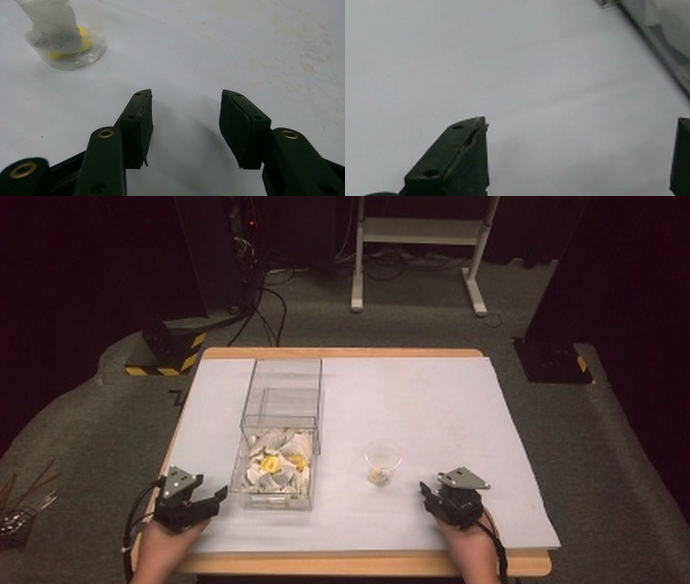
the box wall at [652, 31] depth (from camera) ... 16 cm
pixel [606, 48] observed depth ... 17 cm
pixel [393, 189] behind pixel [414, 185] (depth) ... 6 cm
pixel [589, 185] depth value ... 12 cm
depth reading for pixel [646, 97] ... 15 cm
